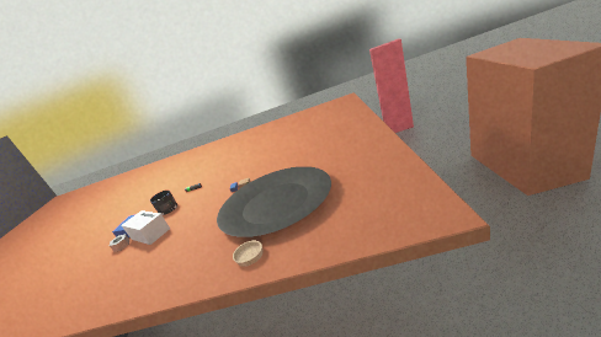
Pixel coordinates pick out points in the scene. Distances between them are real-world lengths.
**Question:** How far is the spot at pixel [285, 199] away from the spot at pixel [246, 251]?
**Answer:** 0.162 m

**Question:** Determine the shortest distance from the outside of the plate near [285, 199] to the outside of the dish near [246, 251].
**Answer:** 0.007 m

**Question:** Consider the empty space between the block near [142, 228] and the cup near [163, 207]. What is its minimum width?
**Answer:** 0.038 m

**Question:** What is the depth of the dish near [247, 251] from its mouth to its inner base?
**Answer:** 0.009 m

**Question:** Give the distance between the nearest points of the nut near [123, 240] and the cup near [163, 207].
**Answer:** 0.102 m

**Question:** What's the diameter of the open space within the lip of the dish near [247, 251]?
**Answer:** 0.051 m

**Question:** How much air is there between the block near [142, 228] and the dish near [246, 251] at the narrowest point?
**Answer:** 0.271 m

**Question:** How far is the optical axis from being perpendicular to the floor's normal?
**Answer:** 24°

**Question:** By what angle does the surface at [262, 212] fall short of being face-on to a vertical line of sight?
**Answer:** 0°

